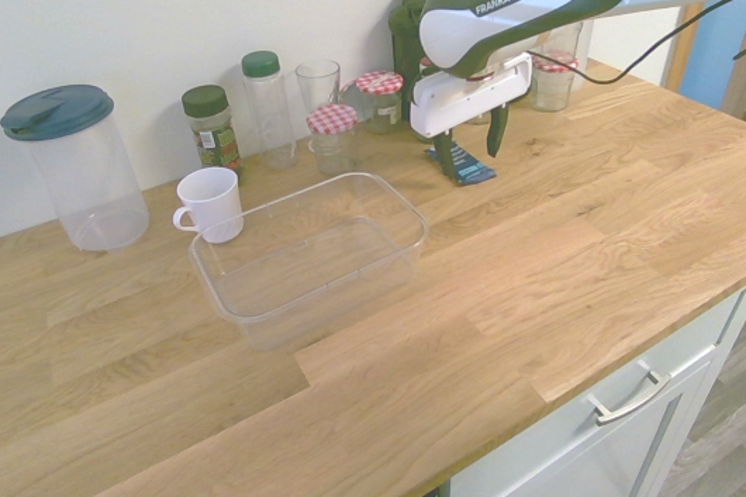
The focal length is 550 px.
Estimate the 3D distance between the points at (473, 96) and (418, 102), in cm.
8.6
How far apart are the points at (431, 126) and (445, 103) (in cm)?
3.6
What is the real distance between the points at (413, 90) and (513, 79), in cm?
16.7
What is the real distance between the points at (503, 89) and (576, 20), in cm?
32.5
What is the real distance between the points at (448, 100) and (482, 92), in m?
0.06
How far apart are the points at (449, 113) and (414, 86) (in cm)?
7.0
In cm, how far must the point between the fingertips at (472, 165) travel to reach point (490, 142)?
4.6
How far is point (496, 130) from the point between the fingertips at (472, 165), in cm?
6.6
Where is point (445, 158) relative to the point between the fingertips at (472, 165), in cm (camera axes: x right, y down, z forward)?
-4.8, -0.8, -4.7
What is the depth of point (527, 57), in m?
0.77
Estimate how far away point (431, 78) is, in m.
0.73
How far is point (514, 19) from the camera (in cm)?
50.5
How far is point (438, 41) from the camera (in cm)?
58.2
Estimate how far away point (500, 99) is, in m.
0.80
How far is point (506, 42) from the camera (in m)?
0.53
